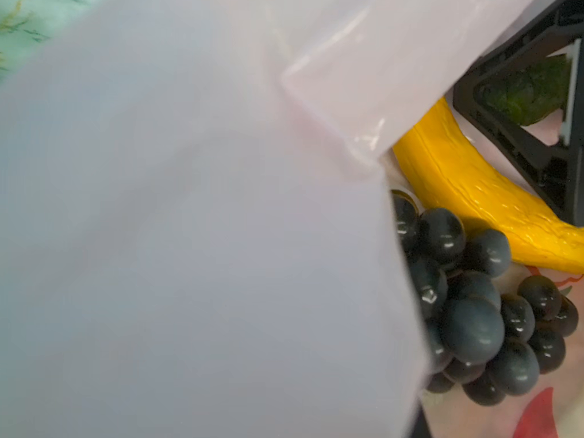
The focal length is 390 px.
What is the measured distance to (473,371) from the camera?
13.8 centimetres

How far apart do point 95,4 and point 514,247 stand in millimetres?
195

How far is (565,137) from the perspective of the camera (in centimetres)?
11.0

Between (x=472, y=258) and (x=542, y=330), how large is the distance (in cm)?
4.1

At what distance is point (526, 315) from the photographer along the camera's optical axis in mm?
140

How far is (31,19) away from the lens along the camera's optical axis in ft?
0.52

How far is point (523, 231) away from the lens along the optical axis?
0.15 metres

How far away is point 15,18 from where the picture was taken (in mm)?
157

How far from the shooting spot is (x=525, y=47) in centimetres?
11.1

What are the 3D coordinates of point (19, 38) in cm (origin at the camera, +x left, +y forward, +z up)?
(9.6, 15.6, 6.2)

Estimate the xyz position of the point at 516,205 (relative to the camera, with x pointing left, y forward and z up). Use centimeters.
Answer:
(-9.6, 15.2, 0.4)

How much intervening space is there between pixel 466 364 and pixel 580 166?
75 mm

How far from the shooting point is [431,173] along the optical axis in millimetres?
155

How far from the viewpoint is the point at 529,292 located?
153 millimetres

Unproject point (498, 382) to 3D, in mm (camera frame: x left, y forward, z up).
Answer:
(-75, 139, -56)
